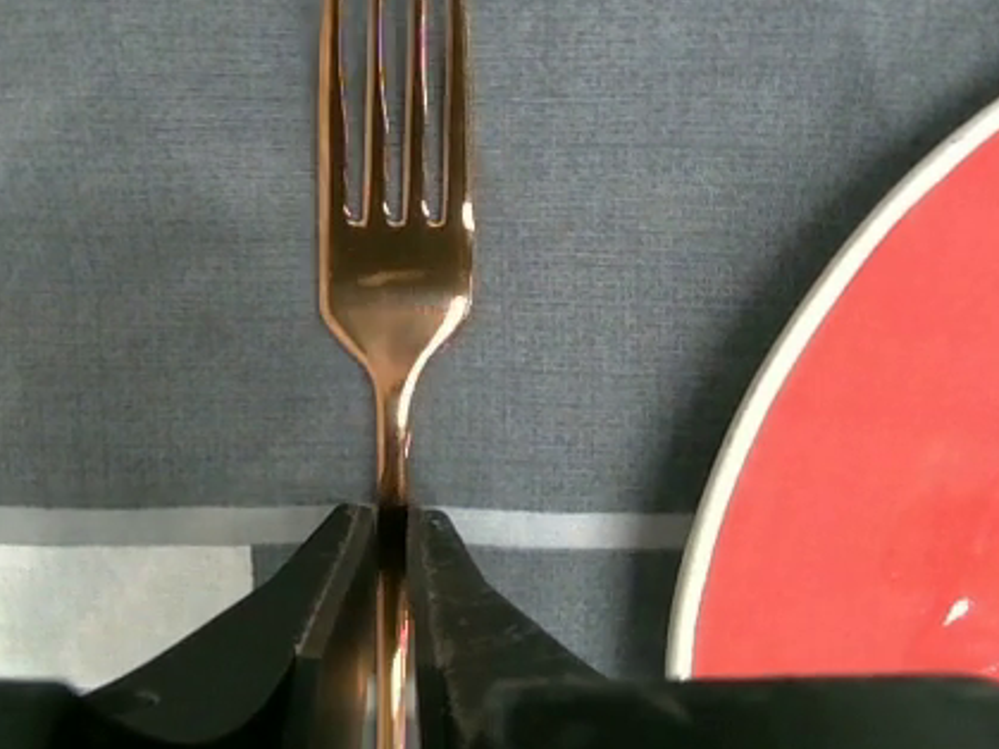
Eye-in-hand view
Right or left: which way to slide the gripper toward the plate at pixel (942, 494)?
right
